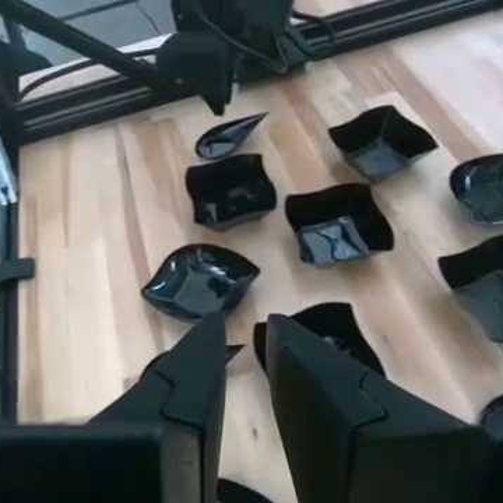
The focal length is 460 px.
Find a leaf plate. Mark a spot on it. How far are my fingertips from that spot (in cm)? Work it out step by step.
Where the fingertips would meet: at (246, 330), depth ≈ 10.9 cm
Leaf plate: at (201, 280), depth ≈ 44.1 cm
Forward = object depth - fingertip depth = 44.1 - 10.9 = 33.2 cm
Right of the fingertips ≈ -1.1 cm
Down from the fingertips ≈ 0.8 cm
Total distance = √(forward² + right² + down²) = √(33.2² + (-1.1)² + 0.8²) = 33.2 cm
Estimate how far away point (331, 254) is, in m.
0.427
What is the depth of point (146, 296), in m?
0.429
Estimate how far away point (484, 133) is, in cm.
50.0
